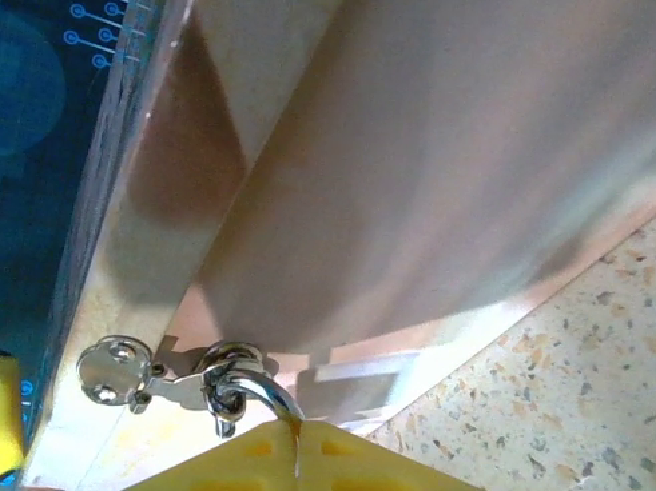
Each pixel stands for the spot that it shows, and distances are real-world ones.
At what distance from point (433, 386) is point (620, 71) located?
84 mm

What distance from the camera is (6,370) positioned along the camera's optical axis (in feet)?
0.439

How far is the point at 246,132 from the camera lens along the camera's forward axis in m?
0.064

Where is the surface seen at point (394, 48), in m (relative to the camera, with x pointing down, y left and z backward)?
(-0.023, -0.008, -0.062)

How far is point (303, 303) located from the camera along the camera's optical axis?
95 mm

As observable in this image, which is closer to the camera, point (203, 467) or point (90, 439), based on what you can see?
point (203, 467)

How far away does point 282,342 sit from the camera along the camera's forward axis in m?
0.104

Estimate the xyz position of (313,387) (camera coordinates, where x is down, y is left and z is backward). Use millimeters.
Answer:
(33, 3, -120)

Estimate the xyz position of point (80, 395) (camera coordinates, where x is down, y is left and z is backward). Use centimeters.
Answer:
(3.0, 4.9, -9.9)

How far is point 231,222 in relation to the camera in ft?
0.251

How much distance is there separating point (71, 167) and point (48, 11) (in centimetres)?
20.0

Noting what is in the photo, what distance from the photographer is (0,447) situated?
12.5cm

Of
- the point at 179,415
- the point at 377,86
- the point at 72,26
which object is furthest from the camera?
the point at 72,26

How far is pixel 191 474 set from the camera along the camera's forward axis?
0.229 ft

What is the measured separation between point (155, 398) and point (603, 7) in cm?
10.1

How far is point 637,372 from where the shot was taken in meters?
0.090

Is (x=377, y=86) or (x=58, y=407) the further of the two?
(x=58, y=407)

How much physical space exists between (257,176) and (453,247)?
39mm

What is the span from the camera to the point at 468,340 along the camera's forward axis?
116 millimetres

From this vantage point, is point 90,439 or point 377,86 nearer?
point 377,86

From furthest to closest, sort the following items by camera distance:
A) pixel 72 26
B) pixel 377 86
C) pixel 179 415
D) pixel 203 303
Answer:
pixel 72 26
pixel 179 415
pixel 203 303
pixel 377 86

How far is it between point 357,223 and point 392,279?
0.017m
